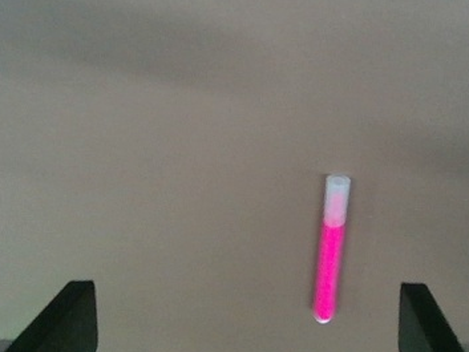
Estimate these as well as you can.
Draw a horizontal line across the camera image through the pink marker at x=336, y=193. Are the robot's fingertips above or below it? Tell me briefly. In the camera image, the robot's fingertips are below the pink marker at x=336, y=193.
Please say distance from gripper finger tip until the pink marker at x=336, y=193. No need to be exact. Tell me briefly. 8 inches, roughly.
